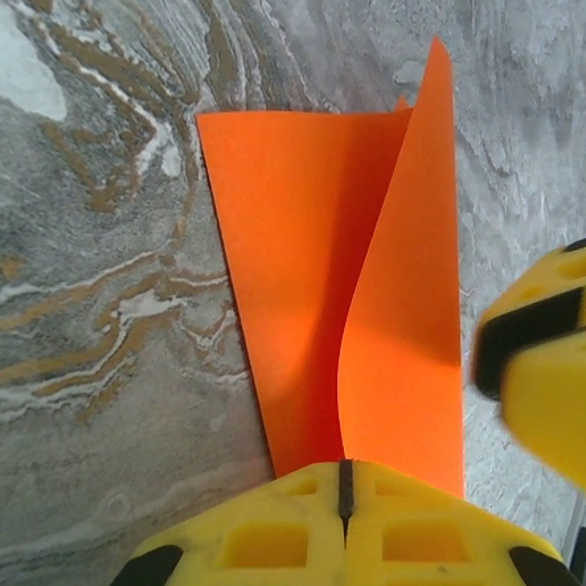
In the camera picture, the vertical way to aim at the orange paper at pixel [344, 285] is up.
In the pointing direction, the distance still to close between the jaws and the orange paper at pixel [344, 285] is 0.03 m.
